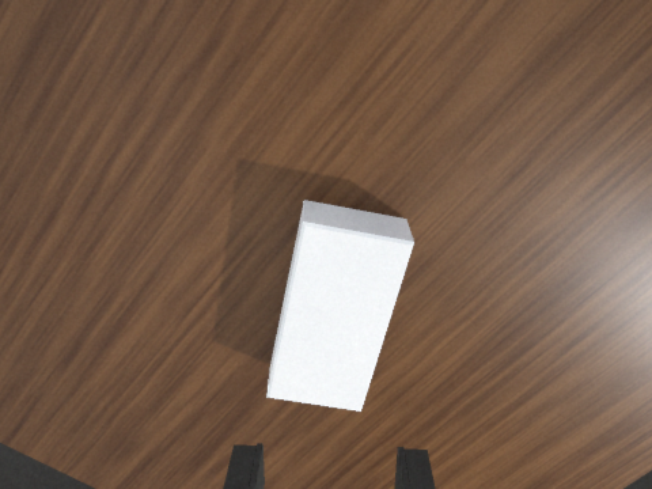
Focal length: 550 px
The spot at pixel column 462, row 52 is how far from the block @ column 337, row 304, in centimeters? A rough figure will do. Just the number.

11

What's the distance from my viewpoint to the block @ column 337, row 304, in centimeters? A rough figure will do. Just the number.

23

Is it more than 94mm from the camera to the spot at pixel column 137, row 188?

yep

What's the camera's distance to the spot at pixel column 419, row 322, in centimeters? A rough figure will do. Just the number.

27

